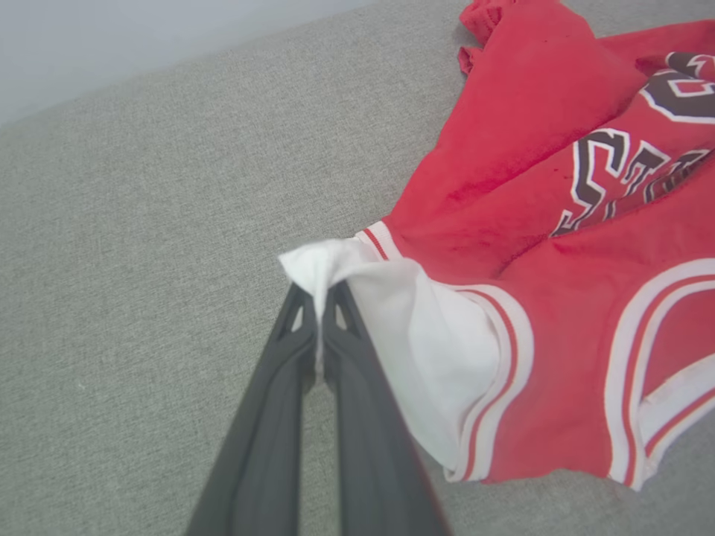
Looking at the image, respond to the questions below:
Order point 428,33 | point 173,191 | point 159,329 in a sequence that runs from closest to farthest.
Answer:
point 159,329 → point 173,191 → point 428,33

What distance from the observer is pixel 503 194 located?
7.61 inches

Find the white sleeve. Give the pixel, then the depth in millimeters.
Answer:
(319, 272), 93 millimeters

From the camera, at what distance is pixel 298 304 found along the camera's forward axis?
92 mm

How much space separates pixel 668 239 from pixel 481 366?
14.7 centimetres

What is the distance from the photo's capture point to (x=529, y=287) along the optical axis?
183 mm

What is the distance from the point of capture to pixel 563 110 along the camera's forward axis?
0.213 meters

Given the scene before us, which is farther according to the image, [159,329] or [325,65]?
[325,65]

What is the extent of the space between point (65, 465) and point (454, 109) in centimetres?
30.4

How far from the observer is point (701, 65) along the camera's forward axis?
8.05 inches

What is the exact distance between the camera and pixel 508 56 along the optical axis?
0.770 feet

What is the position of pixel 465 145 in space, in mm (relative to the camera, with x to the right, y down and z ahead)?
(63, -72, 215)

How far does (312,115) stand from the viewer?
0.265 metres

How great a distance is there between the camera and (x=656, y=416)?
0.182 m

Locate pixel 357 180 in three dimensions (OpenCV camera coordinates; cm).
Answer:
(0.0, -5.7, 23.6)

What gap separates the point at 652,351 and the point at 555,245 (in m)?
0.069

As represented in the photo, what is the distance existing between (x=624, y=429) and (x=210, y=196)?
10.31 inches

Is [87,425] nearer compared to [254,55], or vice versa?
[87,425]
